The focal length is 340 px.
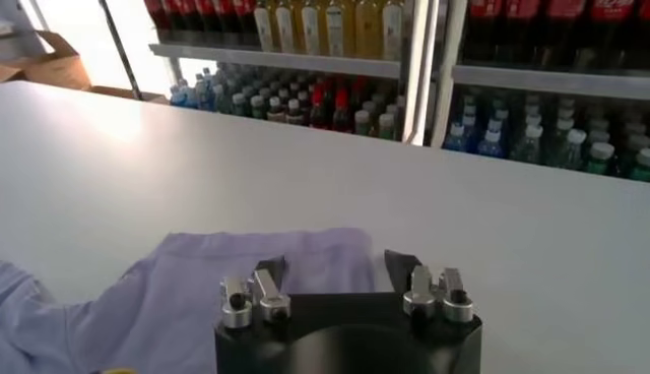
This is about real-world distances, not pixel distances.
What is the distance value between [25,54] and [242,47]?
2534 mm

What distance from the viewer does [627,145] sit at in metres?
0.727

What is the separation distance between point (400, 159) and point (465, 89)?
0.755m

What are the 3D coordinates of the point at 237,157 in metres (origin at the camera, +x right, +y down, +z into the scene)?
(-0.095, -0.035, 0.348)

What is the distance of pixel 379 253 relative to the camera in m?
0.233

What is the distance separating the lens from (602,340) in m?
0.175

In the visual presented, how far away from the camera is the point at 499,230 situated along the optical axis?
0.794 feet

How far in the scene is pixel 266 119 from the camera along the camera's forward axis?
108.1 cm

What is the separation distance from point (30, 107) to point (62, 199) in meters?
0.317

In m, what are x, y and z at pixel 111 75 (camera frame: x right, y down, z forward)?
(-1.523, -0.807, 2.340)

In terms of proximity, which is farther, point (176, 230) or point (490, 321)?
point (176, 230)

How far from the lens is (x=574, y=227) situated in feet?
0.786

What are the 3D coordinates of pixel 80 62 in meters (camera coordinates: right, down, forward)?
(-1.677, -0.868, 2.258)

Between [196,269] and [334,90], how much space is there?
85.3 centimetres

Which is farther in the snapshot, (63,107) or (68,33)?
(68,33)

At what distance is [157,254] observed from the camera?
24.6 cm

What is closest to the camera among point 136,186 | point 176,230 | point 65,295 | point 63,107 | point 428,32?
point 65,295

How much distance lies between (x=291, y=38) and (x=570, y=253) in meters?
0.847

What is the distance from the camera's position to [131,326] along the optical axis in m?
0.200

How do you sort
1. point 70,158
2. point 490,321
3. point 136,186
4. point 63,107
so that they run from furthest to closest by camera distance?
point 63,107, point 70,158, point 136,186, point 490,321

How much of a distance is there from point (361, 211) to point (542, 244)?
12.9 centimetres

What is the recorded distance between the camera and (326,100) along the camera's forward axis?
38.13 inches

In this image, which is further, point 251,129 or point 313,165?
point 251,129
